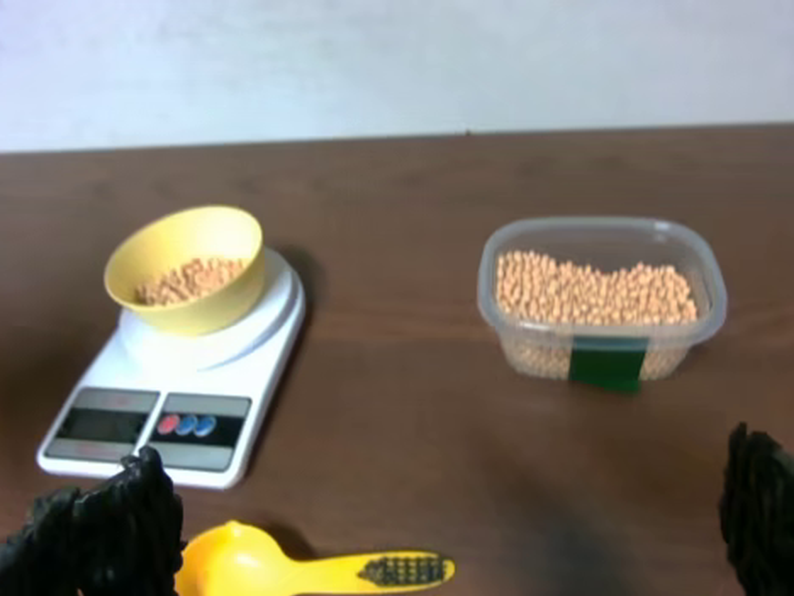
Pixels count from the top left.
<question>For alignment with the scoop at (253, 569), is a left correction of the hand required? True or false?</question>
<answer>true</answer>
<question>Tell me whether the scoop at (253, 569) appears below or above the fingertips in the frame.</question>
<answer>The scoop at (253, 569) appears below the fingertips in the frame.</answer>
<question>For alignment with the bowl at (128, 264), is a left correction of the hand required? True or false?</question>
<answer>true</answer>
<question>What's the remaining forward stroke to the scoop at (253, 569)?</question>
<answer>14.5 cm along the approach axis.</answer>
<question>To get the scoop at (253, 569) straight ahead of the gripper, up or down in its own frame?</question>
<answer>It's down in the gripper's frame.</answer>
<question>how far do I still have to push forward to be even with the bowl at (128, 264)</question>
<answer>Looks like 33.0 cm.</answer>
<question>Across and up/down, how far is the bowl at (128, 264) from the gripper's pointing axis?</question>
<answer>Move 24.4 cm to the left and 7.9 cm down.</answer>
